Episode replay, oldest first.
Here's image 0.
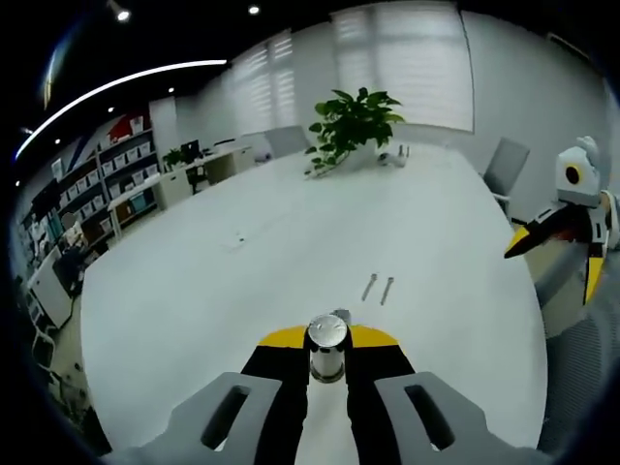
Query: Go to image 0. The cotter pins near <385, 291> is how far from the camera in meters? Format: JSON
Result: {"value_m": 0.27}
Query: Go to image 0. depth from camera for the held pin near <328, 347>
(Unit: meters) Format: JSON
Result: {"value_m": 0.09}
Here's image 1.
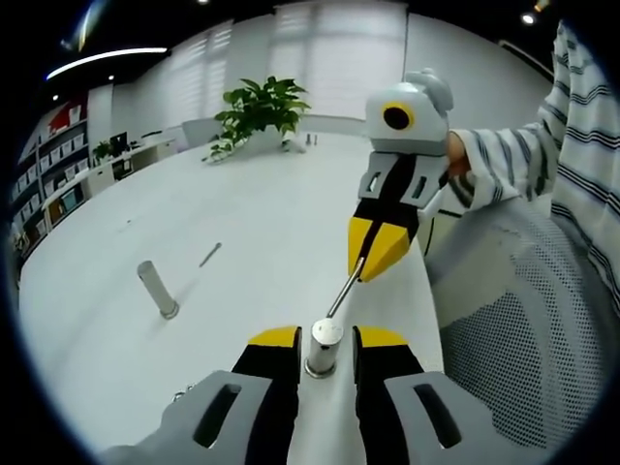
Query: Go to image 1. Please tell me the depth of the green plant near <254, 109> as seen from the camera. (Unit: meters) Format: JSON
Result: {"value_m": 0.68}
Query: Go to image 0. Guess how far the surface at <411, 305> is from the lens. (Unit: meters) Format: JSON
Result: {"value_m": 0.24}
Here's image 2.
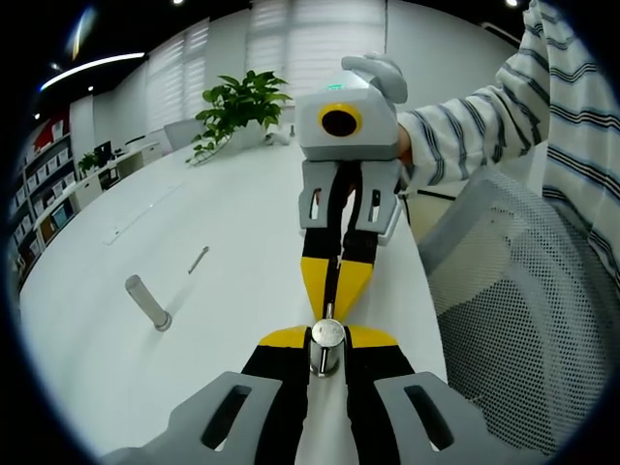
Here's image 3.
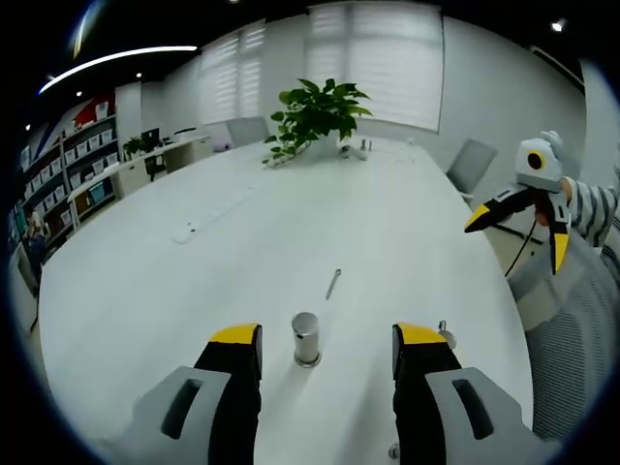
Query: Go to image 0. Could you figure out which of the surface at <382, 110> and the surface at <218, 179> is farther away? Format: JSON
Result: {"value": "surface at <218, 179>"}
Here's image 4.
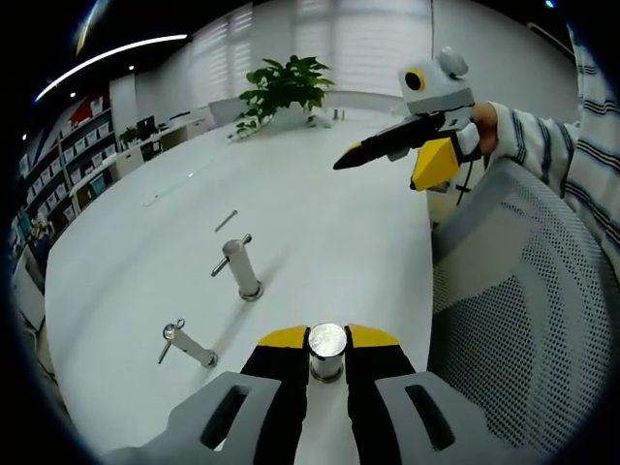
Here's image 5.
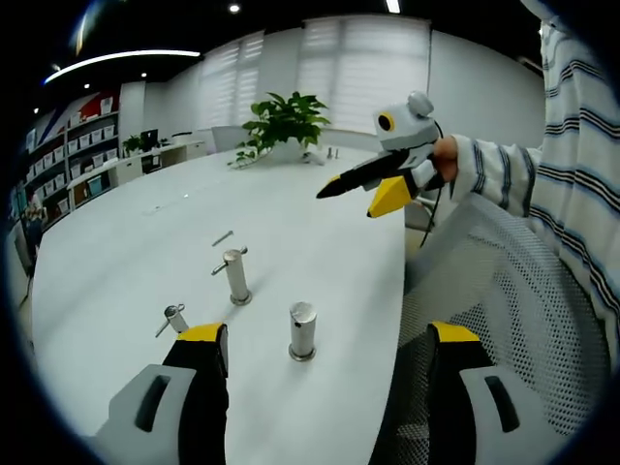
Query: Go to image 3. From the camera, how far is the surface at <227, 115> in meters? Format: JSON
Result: {"value_m": 2.71}
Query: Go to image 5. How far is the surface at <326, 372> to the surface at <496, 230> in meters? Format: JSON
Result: {"value_m": 0.25}
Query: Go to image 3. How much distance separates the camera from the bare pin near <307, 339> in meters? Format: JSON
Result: {"value_m": 0.13}
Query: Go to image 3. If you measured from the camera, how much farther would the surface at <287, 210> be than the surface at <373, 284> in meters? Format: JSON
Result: {"value_m": 0.16}
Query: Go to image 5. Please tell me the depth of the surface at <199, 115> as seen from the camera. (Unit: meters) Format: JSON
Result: {"value_m": 2.97}
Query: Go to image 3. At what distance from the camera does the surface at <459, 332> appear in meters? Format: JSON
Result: {"value_m": 0.19}
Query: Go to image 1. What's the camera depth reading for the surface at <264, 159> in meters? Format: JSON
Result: {"value_m": 0.72}
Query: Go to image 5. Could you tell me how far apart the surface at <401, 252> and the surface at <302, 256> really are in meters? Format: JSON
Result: {"value_m": 0.17}
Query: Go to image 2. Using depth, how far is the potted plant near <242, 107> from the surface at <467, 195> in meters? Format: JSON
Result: {"value_m": 0.82}
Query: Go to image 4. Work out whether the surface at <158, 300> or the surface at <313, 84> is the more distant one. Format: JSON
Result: {"value": "surface at <313, 84>"}
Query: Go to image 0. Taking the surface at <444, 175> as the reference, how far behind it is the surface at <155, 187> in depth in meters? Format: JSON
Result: {"value_m": 1.52}
